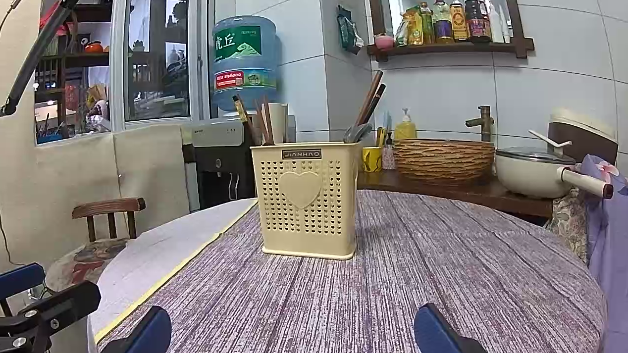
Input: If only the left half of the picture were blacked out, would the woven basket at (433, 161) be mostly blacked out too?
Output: no
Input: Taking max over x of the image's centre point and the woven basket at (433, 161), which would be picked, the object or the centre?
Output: the object
